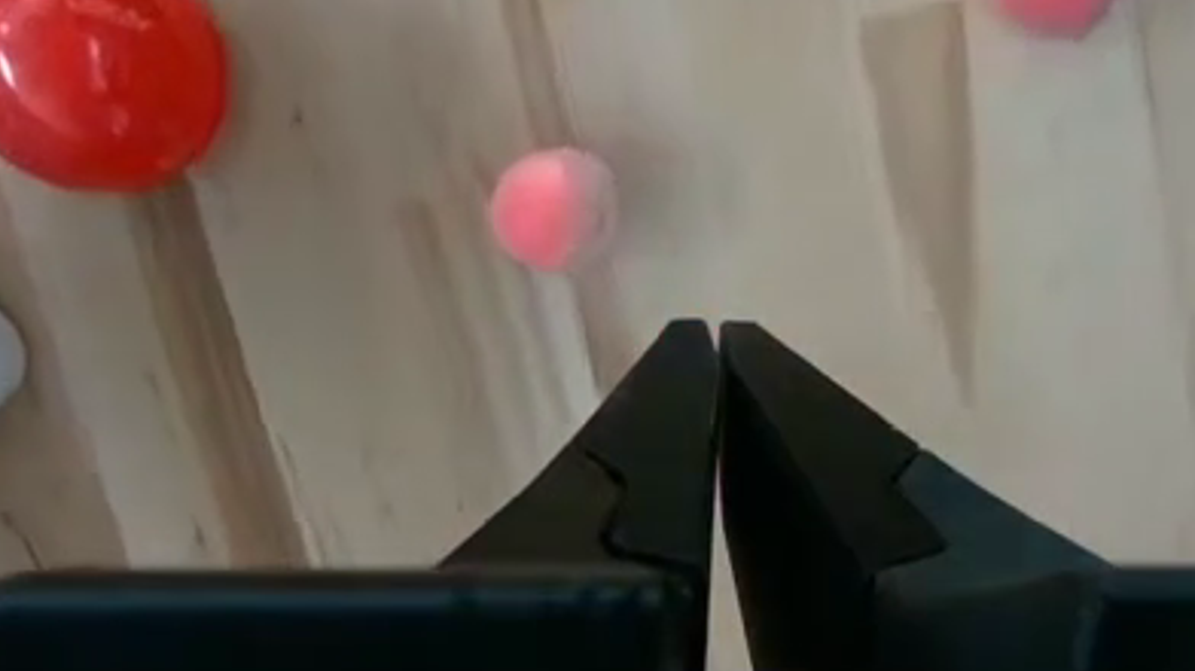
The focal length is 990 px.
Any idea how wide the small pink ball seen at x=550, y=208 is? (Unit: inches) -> 1.2 inches wide.
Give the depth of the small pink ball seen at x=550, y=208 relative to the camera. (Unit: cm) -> Maybe 23.9 centimeters.
